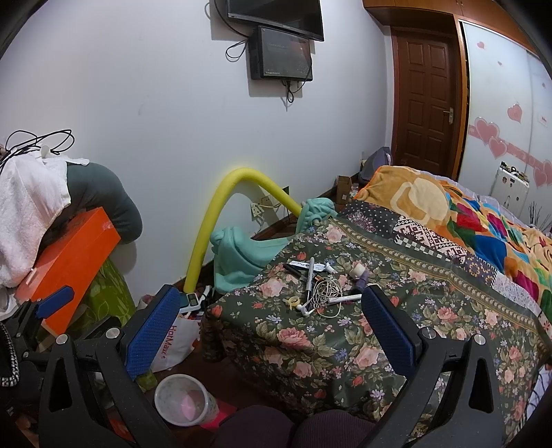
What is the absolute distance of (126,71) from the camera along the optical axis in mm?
481

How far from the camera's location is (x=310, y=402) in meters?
0.294

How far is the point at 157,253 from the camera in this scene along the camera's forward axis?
885mm

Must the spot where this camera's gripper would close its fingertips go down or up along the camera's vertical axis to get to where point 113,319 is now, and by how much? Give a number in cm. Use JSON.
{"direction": "down", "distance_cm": 4.3}

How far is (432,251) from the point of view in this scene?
0.469m

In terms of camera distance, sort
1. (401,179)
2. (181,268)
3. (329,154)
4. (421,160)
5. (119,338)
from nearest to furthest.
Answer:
(119,338), (401,179), (181,268), (329,154), (421,160)

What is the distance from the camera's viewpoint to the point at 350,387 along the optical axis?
28.0cm

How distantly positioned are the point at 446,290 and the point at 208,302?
0.971 meters

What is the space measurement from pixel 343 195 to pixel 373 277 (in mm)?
1363

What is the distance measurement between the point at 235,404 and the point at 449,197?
3.828 feet

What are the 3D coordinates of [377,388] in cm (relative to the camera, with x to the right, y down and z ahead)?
(18.8, 28.0, 25.7)

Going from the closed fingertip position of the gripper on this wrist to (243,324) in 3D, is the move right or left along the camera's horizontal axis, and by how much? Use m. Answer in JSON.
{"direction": "left", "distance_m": 0.052}

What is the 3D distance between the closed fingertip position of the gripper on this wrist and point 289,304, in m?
0.319

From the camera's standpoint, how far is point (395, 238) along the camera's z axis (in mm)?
557

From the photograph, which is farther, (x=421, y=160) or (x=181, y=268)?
(x=421, y=160)

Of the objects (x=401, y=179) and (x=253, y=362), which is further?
(x=401, y=179)

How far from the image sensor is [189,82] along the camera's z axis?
67.7 centimetres

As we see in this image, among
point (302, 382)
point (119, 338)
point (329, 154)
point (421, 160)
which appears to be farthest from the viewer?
point (421, 160)

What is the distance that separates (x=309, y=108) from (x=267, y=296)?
124.3 cm

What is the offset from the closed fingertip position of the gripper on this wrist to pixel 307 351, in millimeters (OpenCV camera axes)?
(64, 177, 191)

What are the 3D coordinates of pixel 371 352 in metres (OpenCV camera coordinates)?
(0.197, 0.241, 0.325)

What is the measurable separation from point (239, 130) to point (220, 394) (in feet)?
3.817

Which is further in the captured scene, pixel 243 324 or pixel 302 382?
pixel 243 324

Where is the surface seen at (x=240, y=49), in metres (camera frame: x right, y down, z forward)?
(-0.135, -0.847, 0.742)

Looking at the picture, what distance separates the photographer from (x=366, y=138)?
1.962 m

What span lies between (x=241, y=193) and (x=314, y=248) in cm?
65.9

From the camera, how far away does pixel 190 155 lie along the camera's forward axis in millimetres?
833
